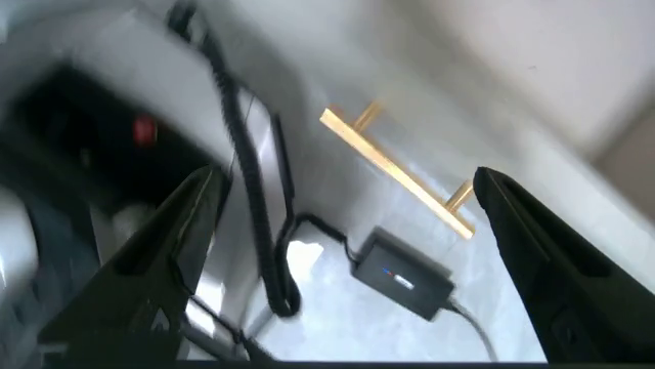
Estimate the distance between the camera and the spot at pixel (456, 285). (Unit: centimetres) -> 73.0 centimetres
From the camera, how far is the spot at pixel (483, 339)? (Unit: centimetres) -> 75.5 centimetres
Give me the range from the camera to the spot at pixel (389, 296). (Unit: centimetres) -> 70.3 centimetres
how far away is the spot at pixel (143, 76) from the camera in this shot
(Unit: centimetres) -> 42.9 centimetres
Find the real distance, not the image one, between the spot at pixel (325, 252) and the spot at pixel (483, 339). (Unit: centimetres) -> 41.6 centimetres
